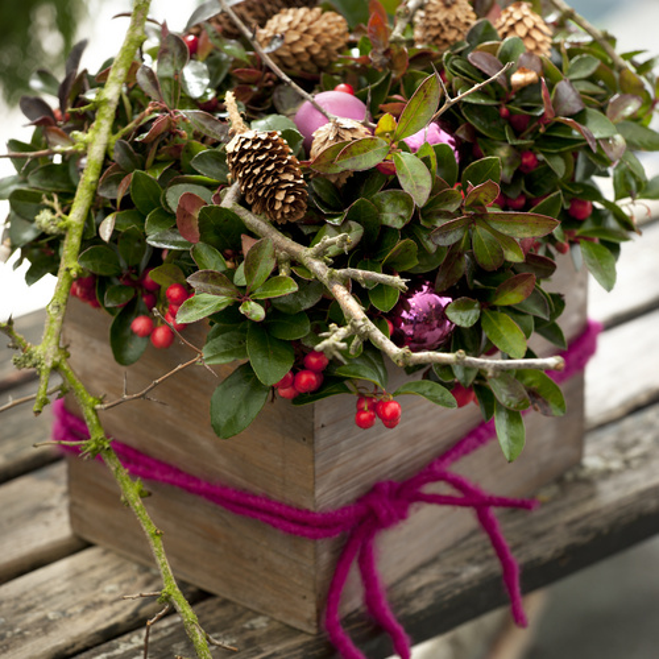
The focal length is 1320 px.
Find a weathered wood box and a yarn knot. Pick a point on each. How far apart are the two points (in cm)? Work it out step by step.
Weathered wood box: at (291, 473), depth ≈ 62.2 cm
Yarn knot: at (388, 504), depth ≈ 64.7 cm
Gap across the image ≈ 5.0 cm
Depth gap = 64.7 - 62.2 = 2.5 cm
Straight-line distance = √(gap across the image² + depth gap²) = √(5.0² + 2.5²) = 5.6 cm
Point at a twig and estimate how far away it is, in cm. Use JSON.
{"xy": [359, 313], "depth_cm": 50.9}
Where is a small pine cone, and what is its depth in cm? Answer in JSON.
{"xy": [268, 174], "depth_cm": 56.4}
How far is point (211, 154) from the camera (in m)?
0.60
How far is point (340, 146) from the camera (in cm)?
56.8
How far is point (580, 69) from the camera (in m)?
0.67
